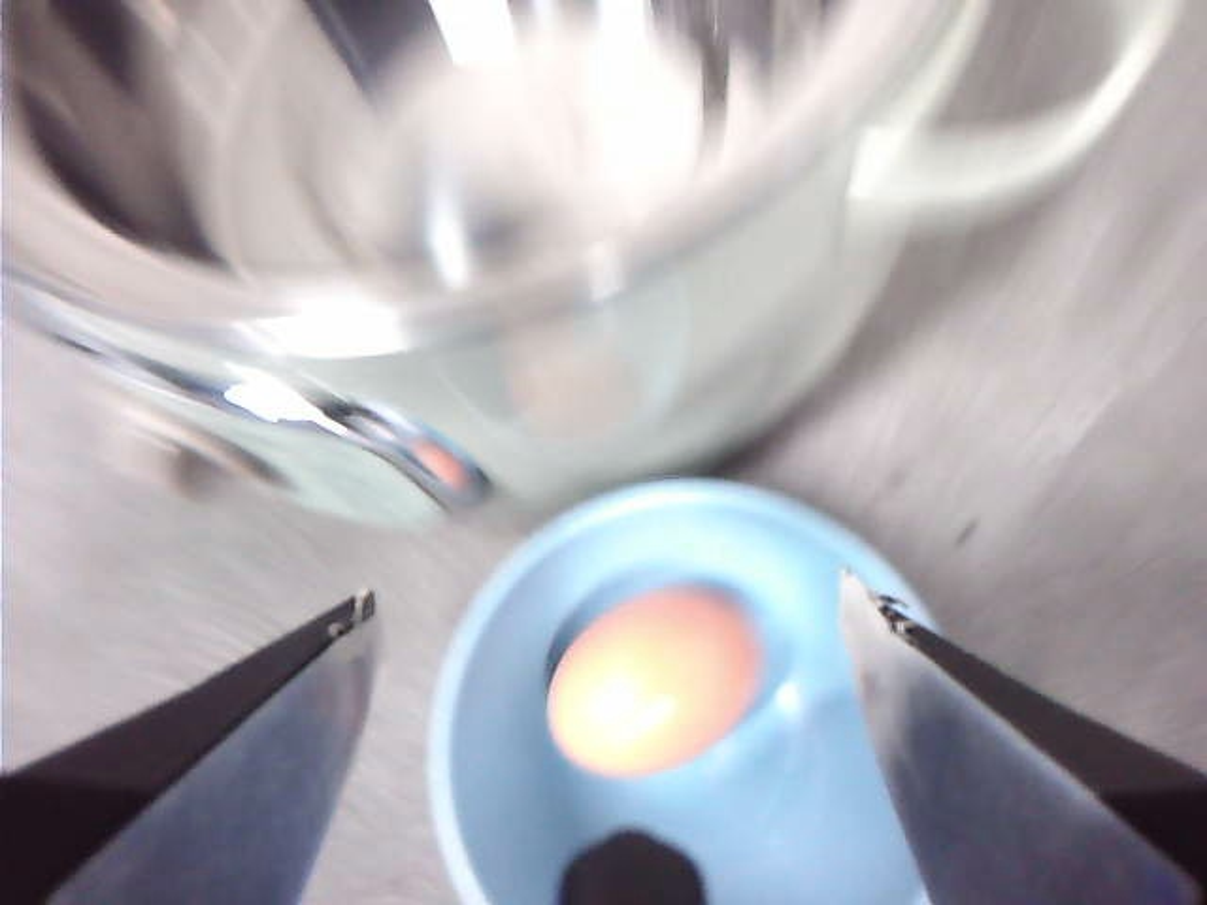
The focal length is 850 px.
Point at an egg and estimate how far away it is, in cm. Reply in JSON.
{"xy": [661, 677], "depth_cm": 22.0}
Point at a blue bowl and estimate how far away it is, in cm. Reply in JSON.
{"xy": [781, 815], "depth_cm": 22.8}
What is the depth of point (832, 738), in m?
0.23
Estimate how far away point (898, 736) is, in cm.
10.4
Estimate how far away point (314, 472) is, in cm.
19.1
